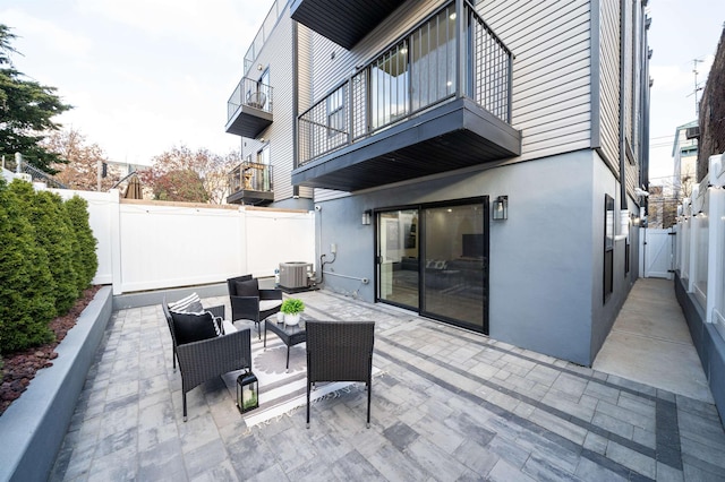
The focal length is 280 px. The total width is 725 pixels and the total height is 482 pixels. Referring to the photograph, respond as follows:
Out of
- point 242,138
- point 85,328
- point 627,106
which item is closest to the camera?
point 85,328

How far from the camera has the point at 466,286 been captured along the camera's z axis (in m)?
4.80

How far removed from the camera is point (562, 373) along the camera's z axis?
335 centimetres

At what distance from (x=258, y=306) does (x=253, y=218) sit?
13.9ft

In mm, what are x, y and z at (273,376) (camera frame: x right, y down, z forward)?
(-1027, 1563, 3230)

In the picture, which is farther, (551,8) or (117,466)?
(551,8)

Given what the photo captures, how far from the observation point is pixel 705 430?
2.38 m

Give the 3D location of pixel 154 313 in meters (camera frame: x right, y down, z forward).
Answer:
(-4.28, 1.50, 5.76)

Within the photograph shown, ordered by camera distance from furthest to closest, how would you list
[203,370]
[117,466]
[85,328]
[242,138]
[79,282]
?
[242,138]
[79,282]
[85,328]
[203,370]
[117,466]

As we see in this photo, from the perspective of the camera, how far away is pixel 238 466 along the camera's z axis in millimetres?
1985

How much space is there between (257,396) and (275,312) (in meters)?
2.06

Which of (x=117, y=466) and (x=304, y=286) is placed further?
(x=304, y=286)

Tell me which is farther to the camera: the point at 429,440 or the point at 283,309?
the point at 283,309

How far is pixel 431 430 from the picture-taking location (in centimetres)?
236

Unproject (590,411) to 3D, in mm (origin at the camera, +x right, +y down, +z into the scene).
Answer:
(2148, 1604, 2633)

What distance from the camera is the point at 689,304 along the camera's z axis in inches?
193

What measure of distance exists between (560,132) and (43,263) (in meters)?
6.12

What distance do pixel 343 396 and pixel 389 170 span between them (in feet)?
12.0

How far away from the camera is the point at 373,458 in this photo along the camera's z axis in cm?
206

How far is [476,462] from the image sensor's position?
2033mm

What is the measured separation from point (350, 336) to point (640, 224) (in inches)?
546

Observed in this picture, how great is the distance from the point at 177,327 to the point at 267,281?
549 centimetres

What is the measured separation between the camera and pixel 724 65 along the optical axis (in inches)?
280
